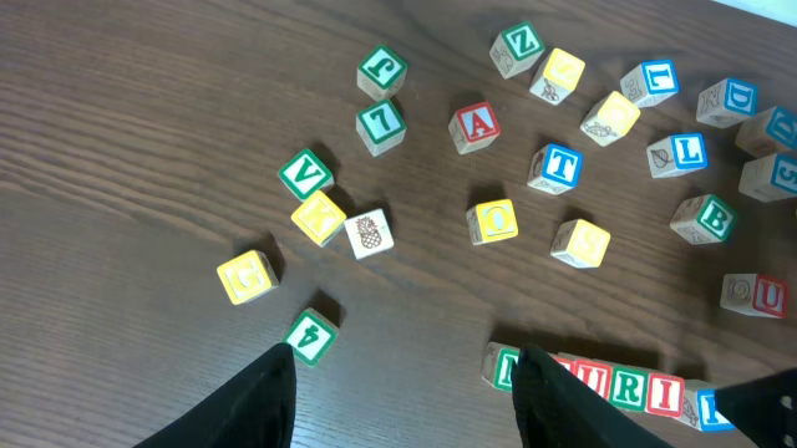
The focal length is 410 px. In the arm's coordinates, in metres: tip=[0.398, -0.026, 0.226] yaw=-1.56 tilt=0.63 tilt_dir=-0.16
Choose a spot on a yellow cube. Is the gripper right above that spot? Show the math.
Yellow cube: at (319, 218)
Spot straight below the gripper: (362, 314)
Offset right in the picture: about -0.034 m
Offset up in the picture: about 0.071 m
Picture right, in the arm's axes = (cos(yaw), sin(yaw)) = (cos(-1.56), sin(-1.56)) = (0.011, -1.000)
Picture up, in the arm's axes = (-sin(yaw), cos(yaw)) = (1.000, 0.011)
Move = offset right * picture right + offset up * picture up = -0.034 * (0.011, -1.000) + 0.071 * (1.000, 0.011) = (0.071, 0.035) m
Goal = tip + move = (0.398, -0.026) + (0.071, 0.035) = (0.469, 0.009) m
Length of the move = sqrt(0.071^2 + 0.035^2) = 0.079 m
Lined up (within 0.02 m)? 0.079 >= 0.02, so no
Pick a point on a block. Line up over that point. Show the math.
Block: at (247, 275)
Spot straight below the gripper: (362, 314)
Offset right in the picture: about -0.084 m
Offset up in the picture: about 0.028 m
Picture right, in the arm's axes = (cos(yaw), sin(yaw)) = (cos(-1.56), sin(-1.56)) = (0.011, -1.000)
Picture up, in the arm's axes = (-sin(yaw), cos(yaw)) = (1.000, 0.011)
Move = offset right * picture right + offset up * picture up = -0.084 * (0.011, -1.000) + 0.028 * (1.000, 0.011) = (0.027, 0.084) m
Goal = tip + move = (0.398, -0.026) + (0.027, 0.084) = (0.425, 0.058) m
Length of the move = sqrt(0.027^2 + 0.084^2) = 0.088 m
Already lined up (within 0.02 m)? 0.088 >= 0.02, so no
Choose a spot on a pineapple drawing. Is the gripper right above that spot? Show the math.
Pineapple drawing: at (366, 225)
Spot straight below the gripper: (362, 314)
Offset right in the picture: about 0.001 m
Offset up in the picture: about 0.067 m
Picture right, in the arm's axes = (cos(yaw), sin(yaw)) = (cos(-1.56), sin(-1.56)) = (0.011, -1.000)
Picture up, in the arm's axes = (-sin(yaw), cos(yaw)) = (1.000, 0.011)
Move = offset right * picture right + offset up * picture up = 0.001 * (0.011, -1.000) + 0.067 * (1.000, 0.011) = (0.067, 0.000) m
Goal = tip + move = (0.398, -0.026) + (0.067, 0.000) = (0.465, -0.026) m
Length of the move = sqrt(0.067^2 + 0.000^2) = 0.067 m
Lined up (within 0.02 m)? 0.067 >= 0.02, so no
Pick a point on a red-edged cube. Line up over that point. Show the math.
Red-edged cube: at (475, 128)
Spot straight below the gripper: (362, 314)
Offset right in the picture: about 0.085 m
Offset up in the picture: about 0.148 m
Picture right, in the arm's axes = (cos(yaw), sin(yaw)) = (cos(-1.56), sin(-1.56)) = (0.011, -1.000)
Picture up, in the arm's axes = (-sin(yaw), cos(yaw)) = (1.000, 0.011)
Move = offset right * picture right + offset up * picture up = 0.085 * (0.011, -1.000) + 0.148 * (1.000, 0.011) = (0.149, -0.083) m
Goal = tip + move = (0.398, -0.026) + (0.149, -0.083) = (0.547, -0.109) m
Length of the move = sqrt(0.149^2 + (-0.083)^2) = 0.171 m
Already lined up (within 0.02 m)? 0.171 >= 0.02, so no
